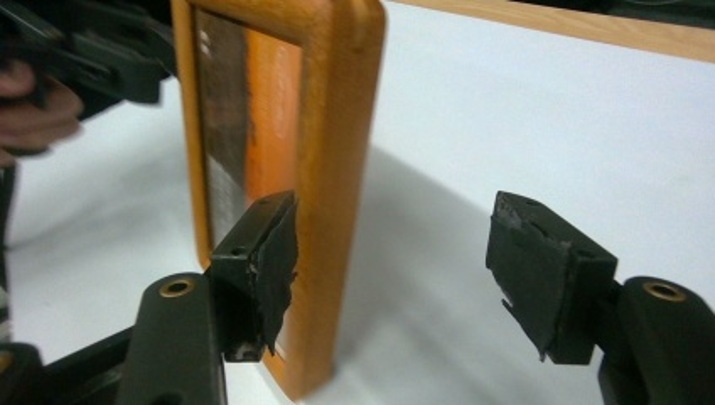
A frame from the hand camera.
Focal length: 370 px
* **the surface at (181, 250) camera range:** 26.9 cm
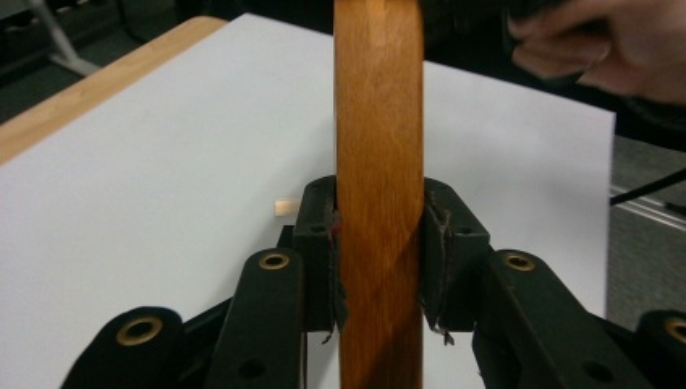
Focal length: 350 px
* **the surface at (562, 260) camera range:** 27.0 cm
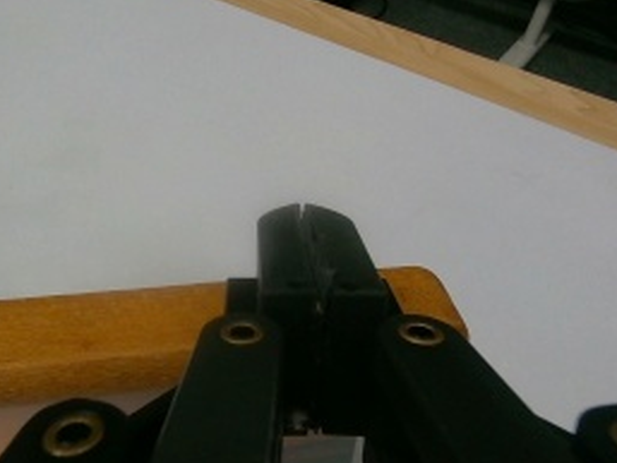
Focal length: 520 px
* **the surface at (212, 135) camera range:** 33.3 cm
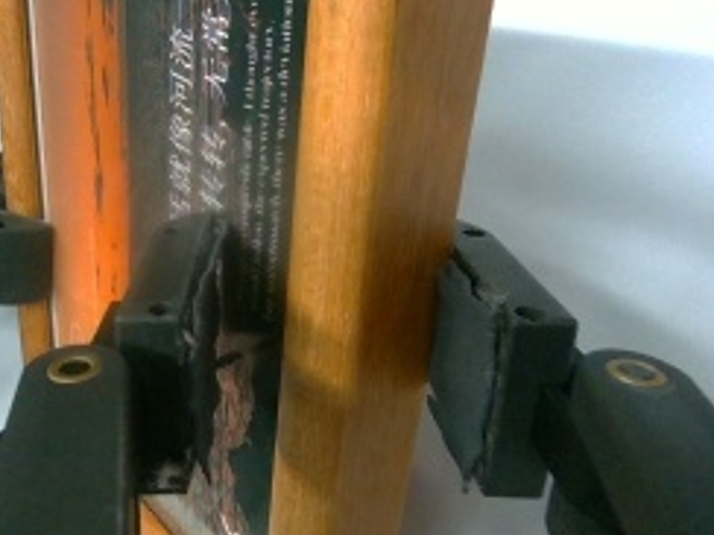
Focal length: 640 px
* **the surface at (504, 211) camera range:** 18.2 cm
